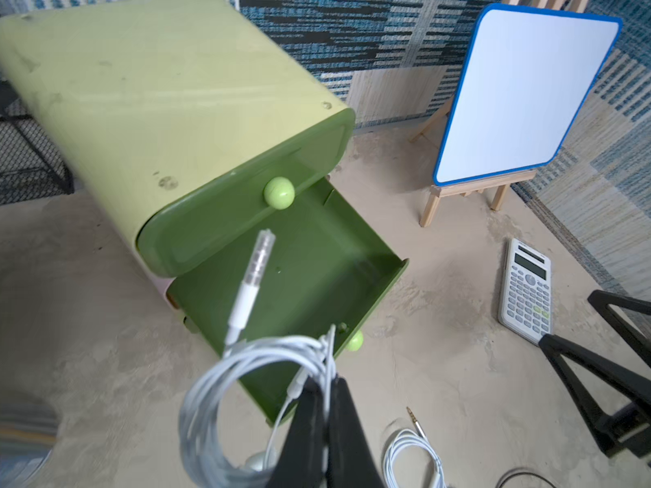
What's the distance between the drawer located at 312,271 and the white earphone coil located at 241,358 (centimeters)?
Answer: 22.0 centimeters
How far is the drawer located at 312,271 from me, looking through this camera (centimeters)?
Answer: 30.9 centimeters
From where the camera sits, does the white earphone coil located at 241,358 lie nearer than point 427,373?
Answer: yes
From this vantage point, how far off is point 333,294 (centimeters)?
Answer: 30.6 centimeters
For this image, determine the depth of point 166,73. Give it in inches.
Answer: 7.2 inches
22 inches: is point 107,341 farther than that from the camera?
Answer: no
